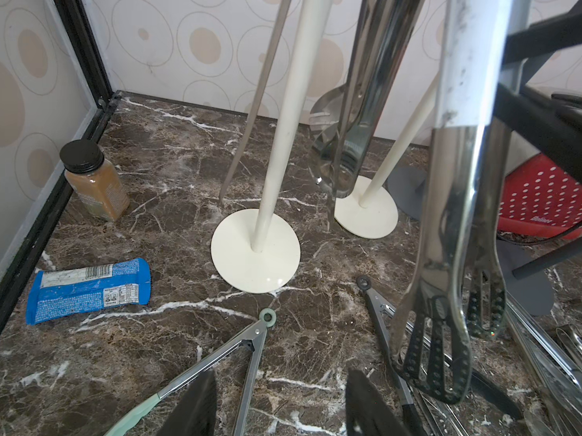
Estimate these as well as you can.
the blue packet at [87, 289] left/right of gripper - left
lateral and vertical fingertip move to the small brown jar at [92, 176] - 9.1 in left; 0.1 in up
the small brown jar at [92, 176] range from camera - 12.8 in
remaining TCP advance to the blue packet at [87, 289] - 8.0 in
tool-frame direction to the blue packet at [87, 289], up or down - down
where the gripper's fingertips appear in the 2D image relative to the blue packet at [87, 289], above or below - below
